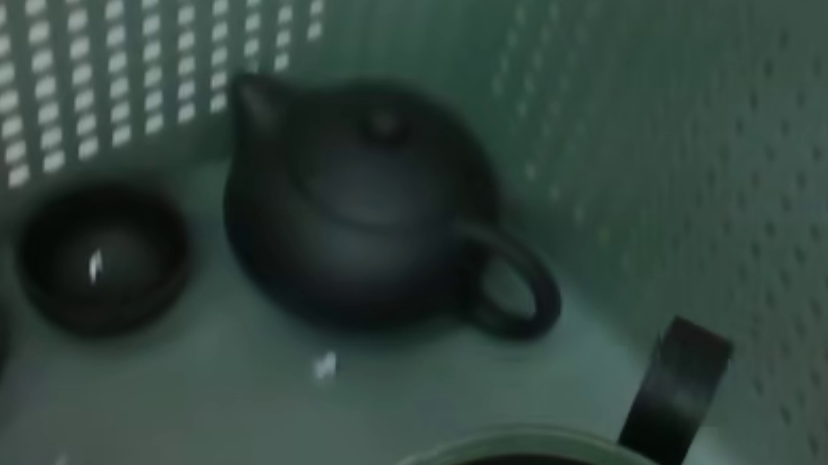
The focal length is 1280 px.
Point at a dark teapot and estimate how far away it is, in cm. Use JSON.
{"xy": [359, 190], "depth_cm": 35.8}
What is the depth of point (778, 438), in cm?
34.9
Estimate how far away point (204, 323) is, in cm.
36.8
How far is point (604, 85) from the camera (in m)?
0.35
